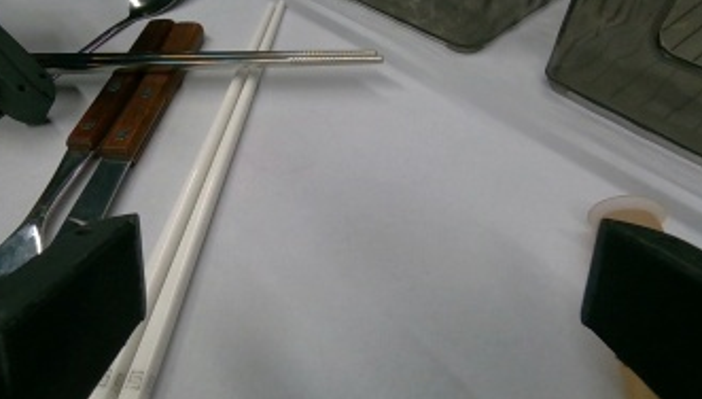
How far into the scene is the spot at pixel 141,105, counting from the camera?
Depth: 20 centimeters.

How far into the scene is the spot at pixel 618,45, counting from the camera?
Depth: 17 centimeters.

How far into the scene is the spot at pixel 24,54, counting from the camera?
Depth: 19 centimeters.

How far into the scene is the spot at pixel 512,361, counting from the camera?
Depth: 13 centimeters.

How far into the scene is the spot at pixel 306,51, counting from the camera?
Depth: 21 centimeters.

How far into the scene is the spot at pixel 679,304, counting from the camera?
Depth: 7 centimeters.

